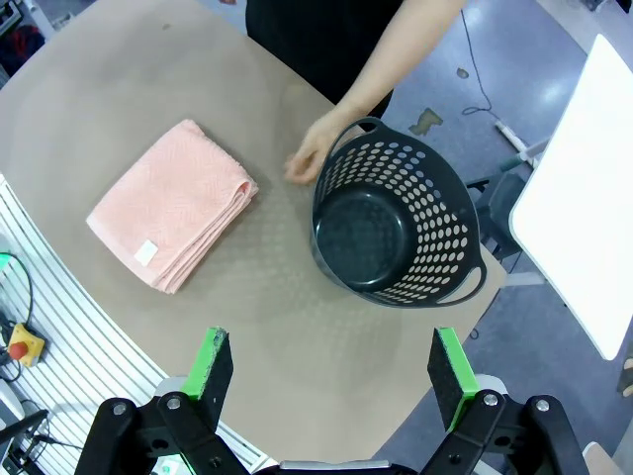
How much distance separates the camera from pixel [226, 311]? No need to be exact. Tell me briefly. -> About 0.61 m from the camera.
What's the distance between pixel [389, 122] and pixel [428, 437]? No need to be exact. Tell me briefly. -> Somewhere around 1.62 m.
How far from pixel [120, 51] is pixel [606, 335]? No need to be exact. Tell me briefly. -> Around 1.47 m.
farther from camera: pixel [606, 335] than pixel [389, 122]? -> No
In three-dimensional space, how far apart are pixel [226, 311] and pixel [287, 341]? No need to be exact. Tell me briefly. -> About 0.12 m apart.
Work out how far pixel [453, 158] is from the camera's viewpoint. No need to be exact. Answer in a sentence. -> I'd say 1.78 m.
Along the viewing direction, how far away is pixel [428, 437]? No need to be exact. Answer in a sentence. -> Pixel [428, 437] sits about 1.56 m away.
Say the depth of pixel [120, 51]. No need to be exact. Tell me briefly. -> Somewhere near 0.64 m.
